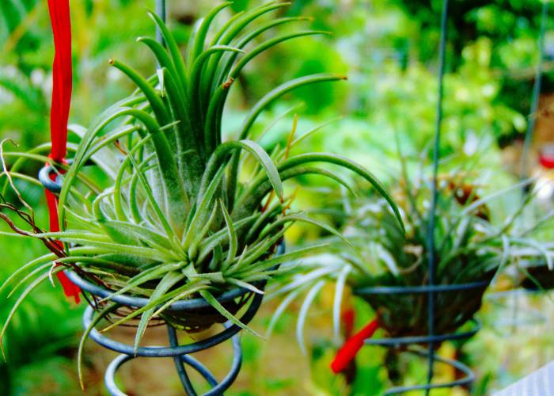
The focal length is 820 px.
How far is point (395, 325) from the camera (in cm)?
60.1
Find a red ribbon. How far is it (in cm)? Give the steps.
Position in the image: (353, 347)
Edge pixels: (332, 371), (377, 320)
Size in pixels = √((377 − 332)² + (371 − 320)²) = 68 px
Actual size ≈ 4.5 cm
Depth = focal length × actual size / size in pixels = 820 × 4.5 / 68 = 54.3 cm
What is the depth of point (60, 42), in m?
0.409
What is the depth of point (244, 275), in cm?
42.6
